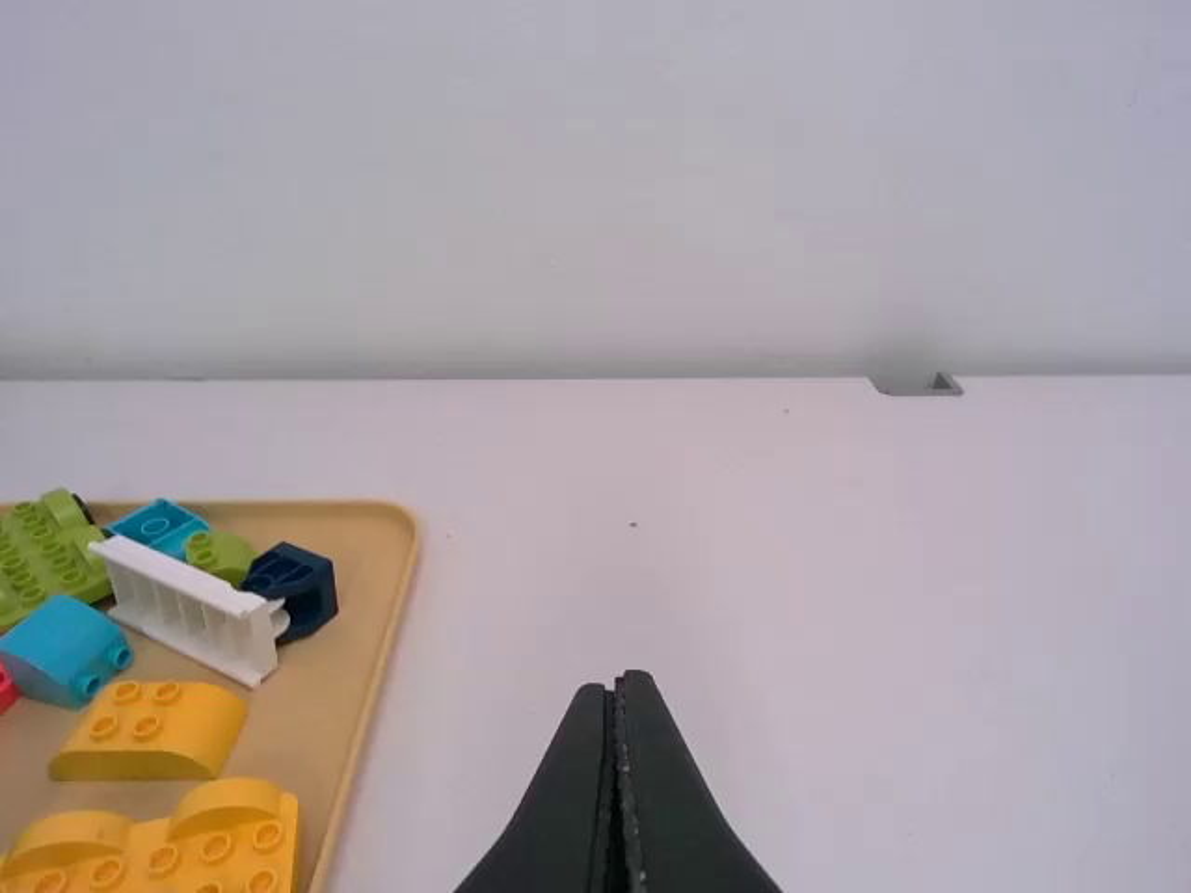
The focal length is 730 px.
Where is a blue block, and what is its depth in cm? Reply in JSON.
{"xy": [64, 652], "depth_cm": 30.3}
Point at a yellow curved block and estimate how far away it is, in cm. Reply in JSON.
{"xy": [146, 730], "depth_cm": 27.9}
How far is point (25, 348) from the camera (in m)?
0.578
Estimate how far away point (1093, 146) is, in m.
0.509
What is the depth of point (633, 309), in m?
0.569
